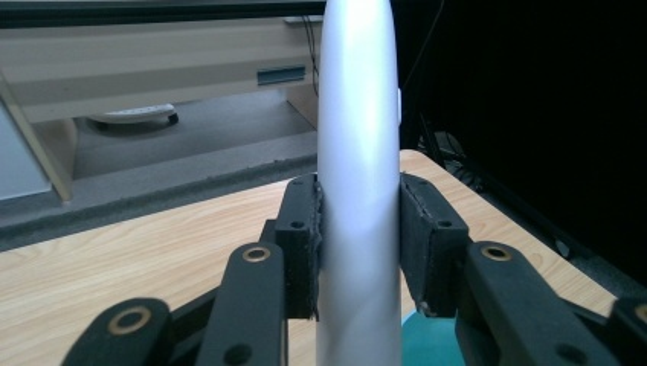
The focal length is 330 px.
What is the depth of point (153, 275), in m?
0.318
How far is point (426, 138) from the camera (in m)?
1.383
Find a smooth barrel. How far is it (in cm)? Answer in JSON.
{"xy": [357, 325], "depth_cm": 8.9}
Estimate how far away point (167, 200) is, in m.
1.273
